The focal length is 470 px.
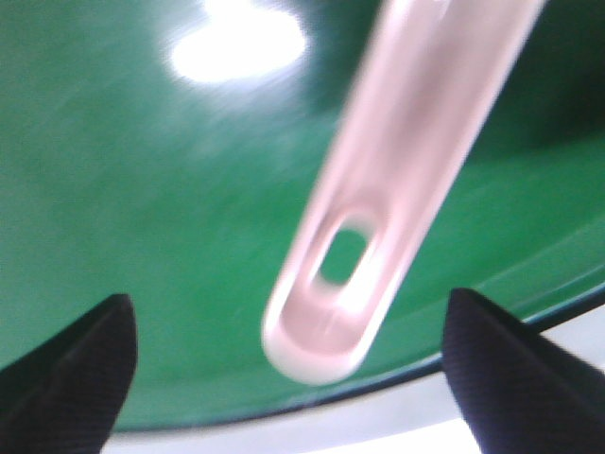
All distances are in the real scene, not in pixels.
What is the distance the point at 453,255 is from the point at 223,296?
0.414ft

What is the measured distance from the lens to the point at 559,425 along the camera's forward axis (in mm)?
74

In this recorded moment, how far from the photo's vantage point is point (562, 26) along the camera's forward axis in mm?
165

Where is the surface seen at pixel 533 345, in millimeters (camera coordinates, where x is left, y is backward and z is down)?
(-46, -89, 26)

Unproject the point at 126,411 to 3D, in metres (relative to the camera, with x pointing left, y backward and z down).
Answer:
(0.137, -0.393, 0.170)

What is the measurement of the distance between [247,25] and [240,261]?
118 millimetres

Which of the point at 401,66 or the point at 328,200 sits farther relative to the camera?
the point at 328,200

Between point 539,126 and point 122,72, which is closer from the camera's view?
point 539,126

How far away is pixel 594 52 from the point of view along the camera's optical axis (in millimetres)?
167

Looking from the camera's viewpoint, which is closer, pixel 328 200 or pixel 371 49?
pixel 328 200

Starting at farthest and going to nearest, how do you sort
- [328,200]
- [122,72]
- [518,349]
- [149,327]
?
[149,327]
[122,72]
[328,200]
[518,349]

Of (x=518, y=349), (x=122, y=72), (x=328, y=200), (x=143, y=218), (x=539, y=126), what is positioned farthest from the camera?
(x=143, y=218)

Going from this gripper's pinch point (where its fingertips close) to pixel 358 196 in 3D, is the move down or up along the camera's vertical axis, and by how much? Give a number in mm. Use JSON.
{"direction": "up", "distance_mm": 34}

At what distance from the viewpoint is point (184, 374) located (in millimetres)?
333

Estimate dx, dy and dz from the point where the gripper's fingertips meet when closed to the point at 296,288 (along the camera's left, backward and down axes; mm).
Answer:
(-2, -59, 1)

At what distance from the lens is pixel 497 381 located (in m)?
0.094

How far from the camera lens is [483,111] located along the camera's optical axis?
0.146m

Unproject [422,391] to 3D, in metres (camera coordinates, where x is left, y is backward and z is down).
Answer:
(-0.071, -0.253, 0.098)

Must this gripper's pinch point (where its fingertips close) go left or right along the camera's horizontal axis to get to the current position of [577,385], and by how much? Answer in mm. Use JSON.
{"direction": "right", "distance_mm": 46}

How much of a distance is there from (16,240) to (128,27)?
15.4 cm

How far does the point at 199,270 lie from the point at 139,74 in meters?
0.110

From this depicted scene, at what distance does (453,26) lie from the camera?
0.413ft

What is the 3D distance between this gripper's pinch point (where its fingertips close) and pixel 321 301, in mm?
57

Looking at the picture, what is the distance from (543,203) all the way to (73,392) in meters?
0.189

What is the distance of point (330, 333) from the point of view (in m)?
0.173

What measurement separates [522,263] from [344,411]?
13.6 centimetres

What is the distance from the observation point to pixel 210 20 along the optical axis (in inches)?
7.76
